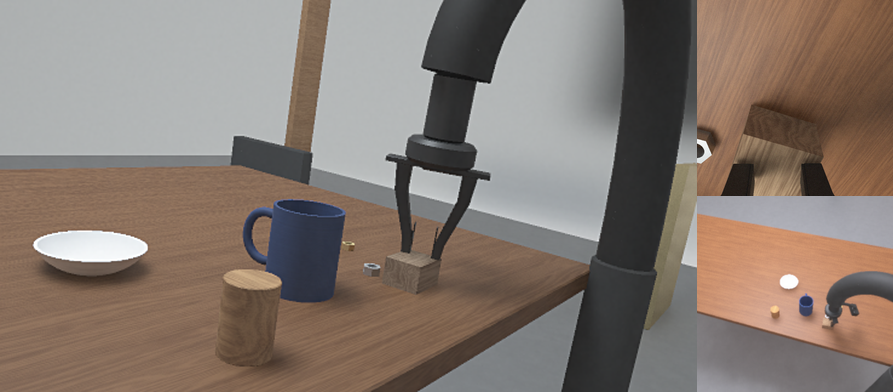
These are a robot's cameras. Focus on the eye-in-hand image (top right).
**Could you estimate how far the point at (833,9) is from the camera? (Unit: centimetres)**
11.7cm

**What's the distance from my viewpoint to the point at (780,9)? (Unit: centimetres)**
11.6cm

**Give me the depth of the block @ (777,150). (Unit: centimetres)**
11.6cm

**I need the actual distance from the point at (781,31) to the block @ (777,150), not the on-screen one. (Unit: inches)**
2.5in

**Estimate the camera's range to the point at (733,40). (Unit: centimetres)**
12.1cm

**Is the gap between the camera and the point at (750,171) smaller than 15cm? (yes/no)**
yes

